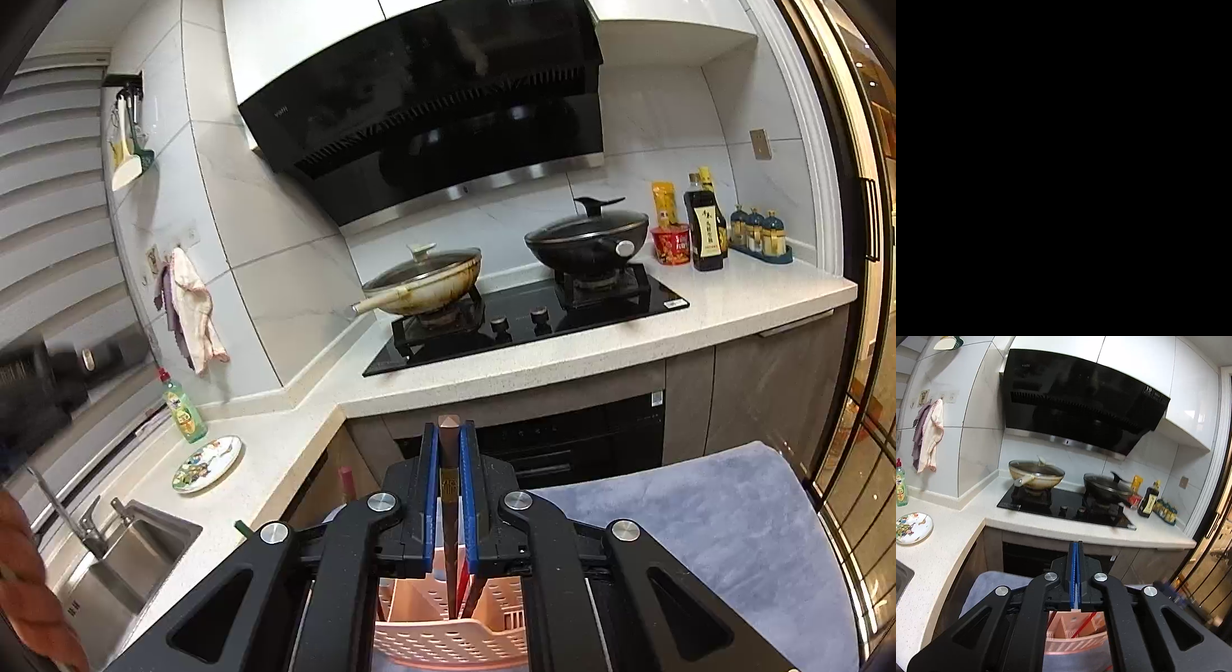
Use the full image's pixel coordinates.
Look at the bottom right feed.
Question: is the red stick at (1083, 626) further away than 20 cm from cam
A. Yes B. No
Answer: A

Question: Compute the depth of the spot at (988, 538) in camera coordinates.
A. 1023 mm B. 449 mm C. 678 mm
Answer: C

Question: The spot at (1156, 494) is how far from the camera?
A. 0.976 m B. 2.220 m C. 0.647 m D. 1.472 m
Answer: A

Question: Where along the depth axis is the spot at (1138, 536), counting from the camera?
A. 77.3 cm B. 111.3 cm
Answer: A

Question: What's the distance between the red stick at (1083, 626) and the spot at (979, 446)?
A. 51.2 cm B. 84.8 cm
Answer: B

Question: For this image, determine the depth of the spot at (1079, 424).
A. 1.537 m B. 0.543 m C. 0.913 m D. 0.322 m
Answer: C

